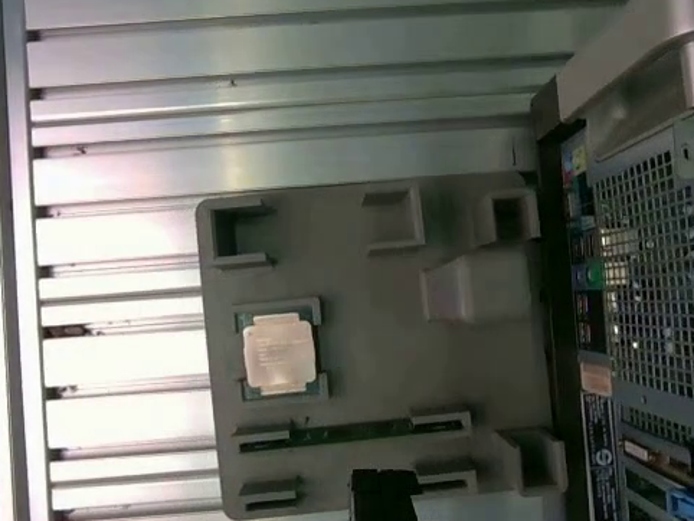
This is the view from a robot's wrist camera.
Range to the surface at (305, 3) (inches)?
It's 15.3 inches away.

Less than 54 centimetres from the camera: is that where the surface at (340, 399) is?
yes

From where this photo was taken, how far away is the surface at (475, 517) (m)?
Roughly 0.366 metres from the viewpoint.

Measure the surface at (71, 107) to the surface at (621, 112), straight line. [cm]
About 33.7 centimetres, straight-line.

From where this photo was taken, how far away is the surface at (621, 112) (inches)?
Approximately 11.6 inches.

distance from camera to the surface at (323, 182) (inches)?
Depth: 14.9 inches.

